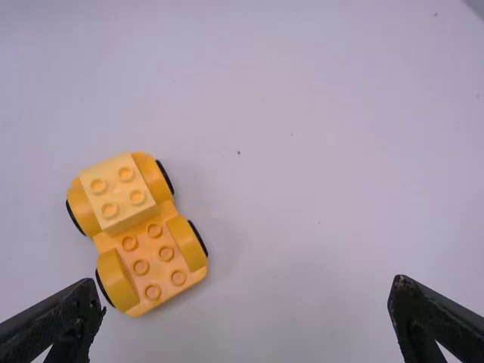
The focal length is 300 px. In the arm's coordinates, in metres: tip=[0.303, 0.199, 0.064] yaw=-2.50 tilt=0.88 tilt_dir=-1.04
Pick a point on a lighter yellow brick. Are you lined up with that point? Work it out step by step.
Lighter yellow brick: at (118, 191)
Spot straight below the gripper: (224, 305)
Offset right in the image ~ -0.064 m
Offset up in the image ~ 0.058 m
Image right, in the arm's axes = (cos(yaw), sin(yaw)) = (cos(-2.50), sin(-2.50)) = (-0.801, -0.598)
Image up, in the arm's axes = (-sin(yaw), cos(yaw)) = (0.598, -0.801)
Move = offset right * image right + offset up * image up = -0.064 * (-0.801, -0.598) + 0.058 * (0.598, -0.801) = (0.086, -0.008) m
New position = tip + move = (0.303, 0.199) + (0.086, -0.008) = (0.389, 0.191) m
Length of the move = sqrt(0.086**2 + (-0.008)**2) = 0.086 m
Lined up (within 0.02 m)? 0.086 >= 0.02, so no
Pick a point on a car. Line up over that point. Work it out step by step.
Car: at (144, 242)
Spot straight below the gripper: (224, 305)
Offset right in the image ~ -0.049 m
Offset up in the image ~ 0.034 m
Image right, in the arm's axes = (cos(yaw), sin(yaw)) = (cos(-2.50), sin(-2.50)) = (-0.801, -0.598)
Image up, in the arm's axes = (-sin(yaw), cos(yaw)) = (0.598, -0.801)
Move = offset right * image right + offset up * image up = -0.049 * (-0.801, -0.598) + 0.034 * (0.598, -0.801) = (0.060, 0.002) m
New position = tip + move = (0.303, 0.199) + (0.060, 0.002) = (0.363, 0.201) m
Length of the move = sqrt(0.060**2 + 0.002**2) = 0.060 m
Lined up already (within 0.02 m)? 0.060 >= 0.02, so no
